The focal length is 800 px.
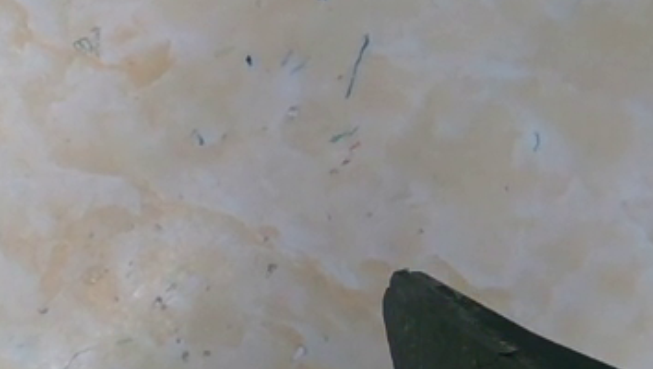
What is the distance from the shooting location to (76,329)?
0.28 meters

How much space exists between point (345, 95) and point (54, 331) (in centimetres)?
13.5

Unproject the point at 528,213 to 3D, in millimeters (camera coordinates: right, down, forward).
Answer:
(66, 10, 287)

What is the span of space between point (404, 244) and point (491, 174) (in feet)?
0.12

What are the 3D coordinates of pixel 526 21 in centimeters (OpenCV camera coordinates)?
(6.8, -5.7, 29.7)

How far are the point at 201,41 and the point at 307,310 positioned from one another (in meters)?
0.11

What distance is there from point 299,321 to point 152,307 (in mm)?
52

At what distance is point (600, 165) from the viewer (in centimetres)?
29.0

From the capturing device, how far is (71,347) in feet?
0.91

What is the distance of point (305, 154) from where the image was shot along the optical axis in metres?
0.29

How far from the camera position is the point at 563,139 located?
0.954 feet

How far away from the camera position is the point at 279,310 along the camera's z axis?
28.0 cm

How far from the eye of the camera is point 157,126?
0.29 metres

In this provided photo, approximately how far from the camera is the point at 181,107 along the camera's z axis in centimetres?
29.1

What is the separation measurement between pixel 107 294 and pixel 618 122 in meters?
0.19

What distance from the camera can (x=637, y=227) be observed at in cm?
28.6

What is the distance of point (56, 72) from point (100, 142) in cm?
3.3

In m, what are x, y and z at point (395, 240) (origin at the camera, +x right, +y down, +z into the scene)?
(0.022, 0.019, 0.284)
